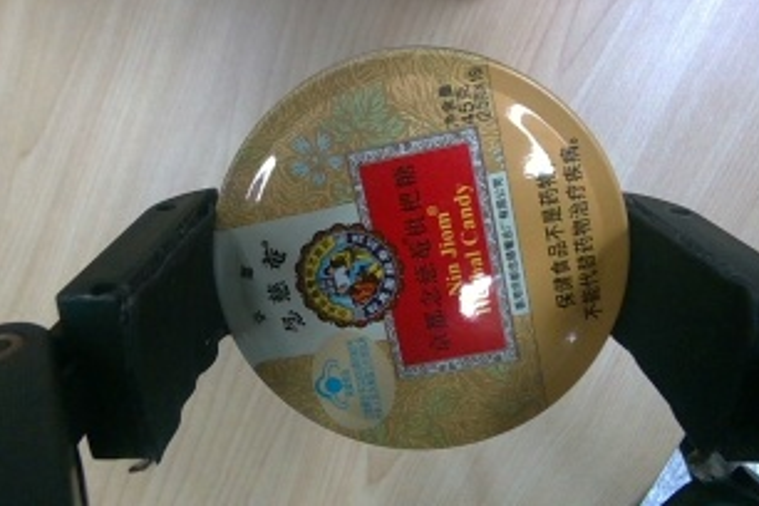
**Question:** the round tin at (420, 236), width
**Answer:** 6.8 cm

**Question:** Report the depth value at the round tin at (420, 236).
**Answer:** 8.7 cm

